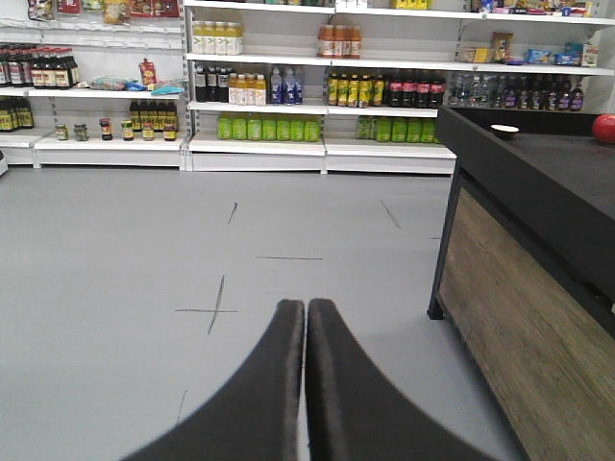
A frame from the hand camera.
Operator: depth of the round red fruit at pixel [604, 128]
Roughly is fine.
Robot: 1.4 m
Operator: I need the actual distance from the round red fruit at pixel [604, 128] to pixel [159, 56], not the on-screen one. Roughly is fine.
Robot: 2.7 m
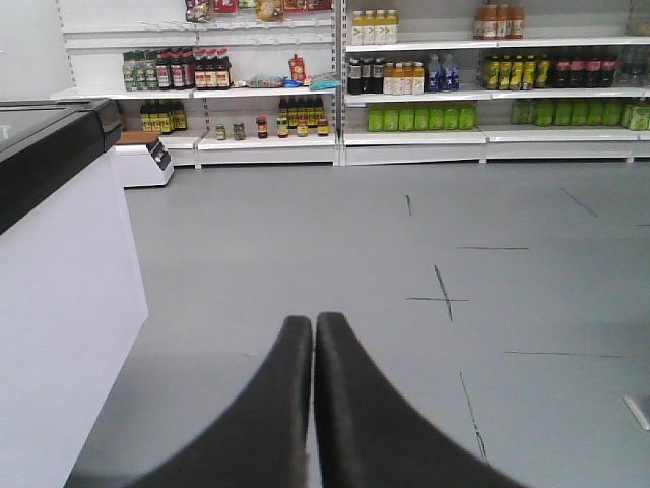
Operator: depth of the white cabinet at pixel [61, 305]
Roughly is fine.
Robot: 0.8 m
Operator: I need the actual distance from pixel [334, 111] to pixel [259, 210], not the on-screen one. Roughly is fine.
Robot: 1.2 m
